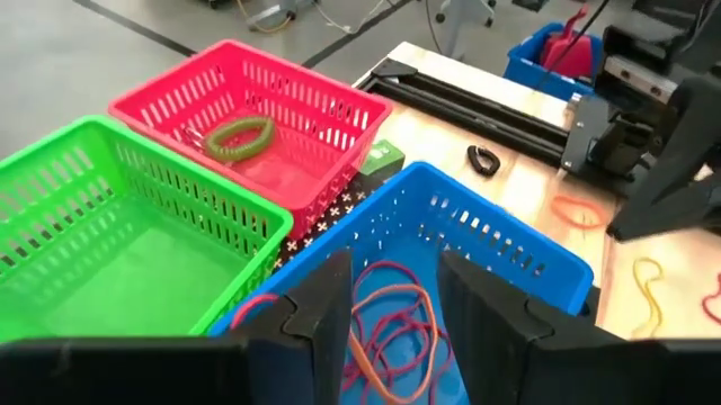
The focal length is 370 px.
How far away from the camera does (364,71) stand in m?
2.17

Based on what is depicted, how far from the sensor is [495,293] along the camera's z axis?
7.4 centimetres

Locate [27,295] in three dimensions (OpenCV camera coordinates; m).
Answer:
(-0.191, 0.051, 0.205)

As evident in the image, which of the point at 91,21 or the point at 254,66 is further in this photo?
the point at 91,21

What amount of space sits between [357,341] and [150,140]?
0.17 metres

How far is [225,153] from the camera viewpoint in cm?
27.2

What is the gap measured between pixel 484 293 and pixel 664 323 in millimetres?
436

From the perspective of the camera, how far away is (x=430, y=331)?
0.21 metres

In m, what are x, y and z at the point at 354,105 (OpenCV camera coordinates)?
(-0.007, -0.073, 0.265)

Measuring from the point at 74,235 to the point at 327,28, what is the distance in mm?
2540

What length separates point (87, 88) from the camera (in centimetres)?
183.6

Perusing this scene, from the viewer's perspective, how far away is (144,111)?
0.25 metres

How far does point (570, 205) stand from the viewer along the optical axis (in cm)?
47.5

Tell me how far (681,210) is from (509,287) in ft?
0.48

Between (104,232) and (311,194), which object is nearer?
(311,194)

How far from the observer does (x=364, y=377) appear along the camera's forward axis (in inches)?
7.51

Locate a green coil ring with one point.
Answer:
(240, 136)

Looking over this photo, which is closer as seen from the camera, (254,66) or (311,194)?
(311,194)
